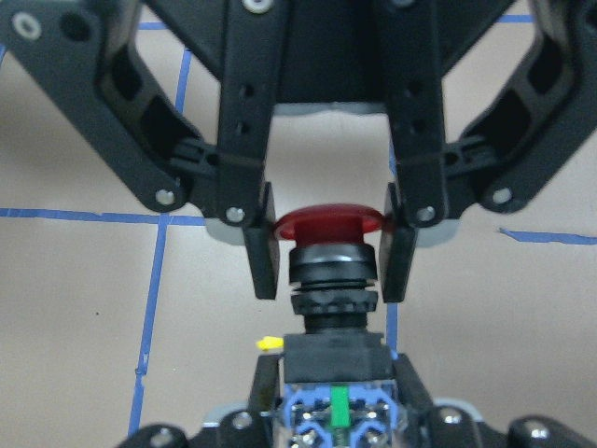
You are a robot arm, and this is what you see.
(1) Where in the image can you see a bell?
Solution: not in the image
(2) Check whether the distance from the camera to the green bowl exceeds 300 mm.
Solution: green bowl not found
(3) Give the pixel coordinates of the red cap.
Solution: 332,222
